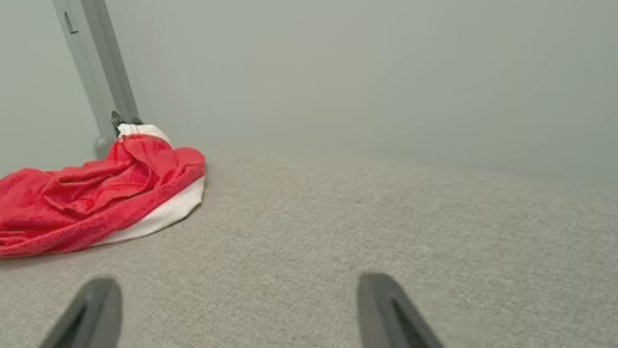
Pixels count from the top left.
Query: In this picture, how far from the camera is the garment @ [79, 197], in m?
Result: 0.452
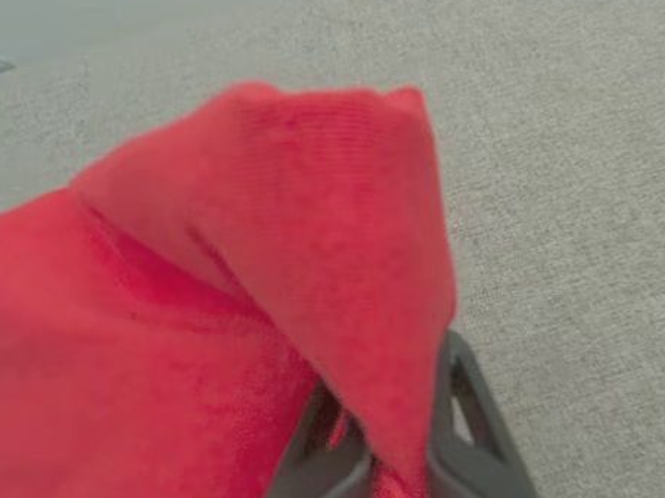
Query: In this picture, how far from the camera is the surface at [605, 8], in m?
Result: 0.318
